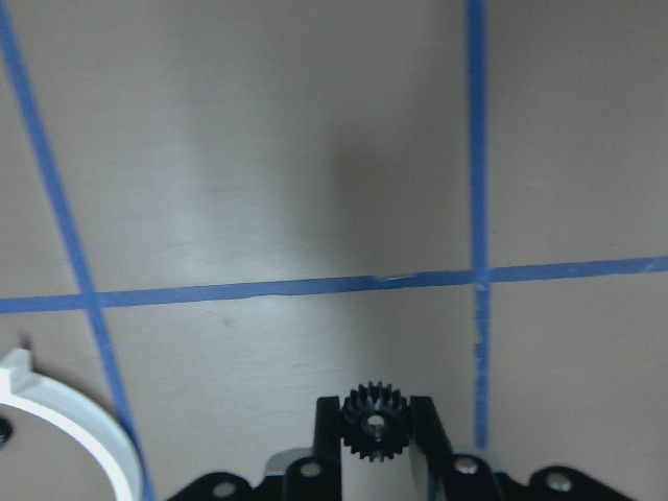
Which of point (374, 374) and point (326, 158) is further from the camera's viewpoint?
point (374, 374)

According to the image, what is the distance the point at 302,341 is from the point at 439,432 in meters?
0.187

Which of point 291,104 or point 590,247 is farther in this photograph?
point 590,247

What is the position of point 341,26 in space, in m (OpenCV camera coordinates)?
(0.003, -0.115, 0.247)

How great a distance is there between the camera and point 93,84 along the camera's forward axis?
254 mm

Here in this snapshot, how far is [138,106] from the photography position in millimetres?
258

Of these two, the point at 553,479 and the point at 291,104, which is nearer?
the point at 553,479

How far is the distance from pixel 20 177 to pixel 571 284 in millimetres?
329

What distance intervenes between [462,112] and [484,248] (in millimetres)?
81

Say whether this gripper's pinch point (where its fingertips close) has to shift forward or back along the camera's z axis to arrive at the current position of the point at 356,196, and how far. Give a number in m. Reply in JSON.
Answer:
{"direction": "forward", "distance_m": 0.117}

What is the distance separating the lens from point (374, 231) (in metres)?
0.284

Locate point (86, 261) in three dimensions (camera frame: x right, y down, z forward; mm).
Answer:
(-149, 5, 288)

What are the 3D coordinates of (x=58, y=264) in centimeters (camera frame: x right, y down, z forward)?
(-16.6, 0.7, 28.8)

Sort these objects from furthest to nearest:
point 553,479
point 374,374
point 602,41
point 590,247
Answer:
point 374,374 → point 590,247 → point 602,41 → point 553,479

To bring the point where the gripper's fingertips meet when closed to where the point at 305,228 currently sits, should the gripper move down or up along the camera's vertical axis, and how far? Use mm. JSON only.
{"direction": "up", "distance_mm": 72}

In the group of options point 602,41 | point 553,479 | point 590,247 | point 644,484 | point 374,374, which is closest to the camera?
point 553,479

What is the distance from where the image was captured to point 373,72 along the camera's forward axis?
0.835ft

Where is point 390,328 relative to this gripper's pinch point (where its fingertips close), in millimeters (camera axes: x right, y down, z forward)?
(22, -9, 146)

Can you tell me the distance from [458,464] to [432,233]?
0.184 metres

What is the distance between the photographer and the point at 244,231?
0.283 m

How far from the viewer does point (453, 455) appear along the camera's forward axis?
11.6cm

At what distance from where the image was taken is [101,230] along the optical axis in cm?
28.1

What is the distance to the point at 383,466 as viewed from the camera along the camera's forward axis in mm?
134

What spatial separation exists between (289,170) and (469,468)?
0.195 meters

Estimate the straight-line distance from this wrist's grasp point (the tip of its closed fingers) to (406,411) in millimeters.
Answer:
20

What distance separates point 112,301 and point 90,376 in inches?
2.31

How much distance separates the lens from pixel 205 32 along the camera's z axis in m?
0.247
